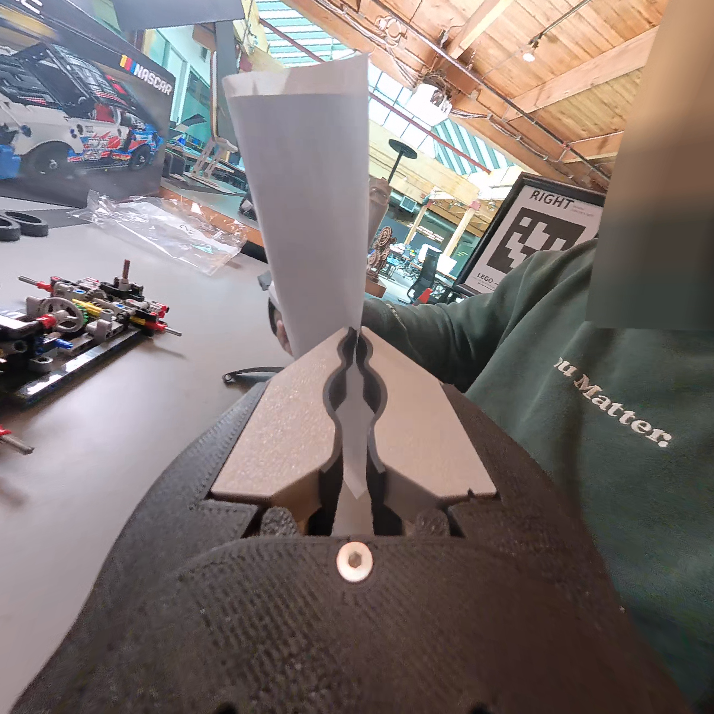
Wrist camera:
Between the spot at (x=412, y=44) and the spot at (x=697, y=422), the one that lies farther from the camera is the spot at (x=412, y=44).
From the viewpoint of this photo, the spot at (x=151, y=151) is 57.2 cm away.
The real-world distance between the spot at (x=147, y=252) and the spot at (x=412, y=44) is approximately 546.8 cm.
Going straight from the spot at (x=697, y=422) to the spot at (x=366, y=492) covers 23.5 cm.
